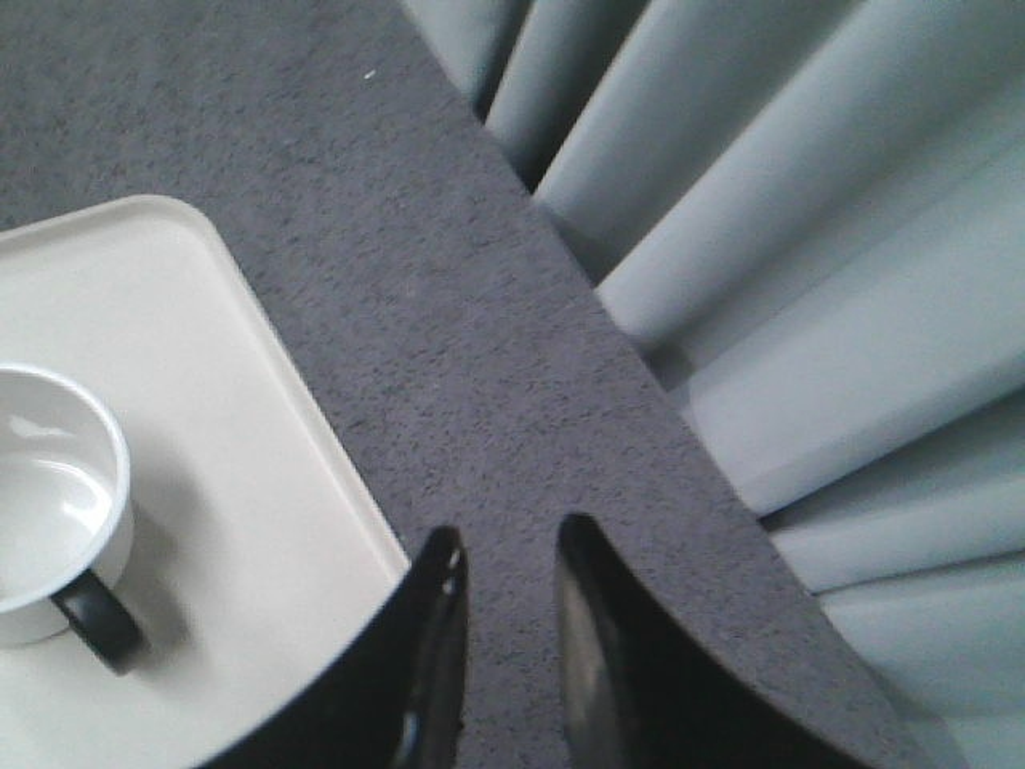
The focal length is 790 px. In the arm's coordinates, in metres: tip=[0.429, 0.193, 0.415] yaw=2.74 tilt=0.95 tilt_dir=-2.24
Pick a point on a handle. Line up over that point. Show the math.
Handle: at (87, 601)
Where the gripper would land: (300, 760)
Offset right in the image ≈ -0.088 m
Offset up in the image ≈ 0.043 m
Image right, in the arm's axes = (cos(yaw), sin(yaw)) = (cos(2.74), sin(2.74)) = (-0.920, 0.391)
Image up, in the arm's axes = (-sin(yaw), cos(yaw)) = (-0.391, -0.920)
Move = offset right × image right + offset up × image up = -0.088 × (-0.920, 0.391) + 0.043 × (-0.391, -0.920) = (0.064, -0.074) m
Target = tip + move = (0.429, 0.193) + (0.064, -0.074) = (0.493, 0.119) m
Length of the move = √(0.064² + (-0.074)²) = 0.098 m
Already lined up (within 0.02 m)? 0.098 ≥ 0.02, so no
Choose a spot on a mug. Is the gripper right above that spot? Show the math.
Mug: at (66, 508)
Where the gripper would land: (300, 760)
Offset right in the image ≈ -0.116 m
Offset up in the image ≈ 0.099 m
Image right, in the arm's axes = (cos(yaw), sin(yaw)) = (cos(2.74), sin(2.74)) = (-0.920, 0.391)
Image up, in the arm's axes = (-sin(yaw), cos(yaw)) = (-0.391, -0.920)
Move = offset right × image right + offset up × image up = -0.116 × (-0.920, 0.391) + 0.099 × (-0.391, -0.920) = (0.068, -0.136) m
Target = tip + move = (0.429, 0.193) + (0.068, -0.136) = (0.497, 0.057) m
Length of the move = √(0.068² + (-0.136)²) = 0.152 m
Lined up (within 0.02 m)? 0.152 ≥ 0.02, so no
